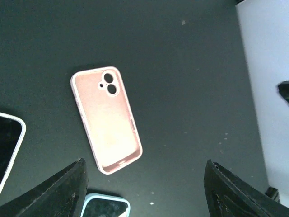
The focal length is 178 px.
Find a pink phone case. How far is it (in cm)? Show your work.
Location: (109, 122)
Opposite edges: (92, 69), (123, 167)
Size in the image = √((123 − 92)² + (167 − 69)²) = 103 px
True size ≈ 15.3 cm
Distance = focal length × true size / size in the image = 178 × 15.3 / 103 = 26.4 cm
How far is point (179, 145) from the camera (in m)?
0.363
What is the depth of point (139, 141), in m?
0.294
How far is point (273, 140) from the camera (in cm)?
61.0
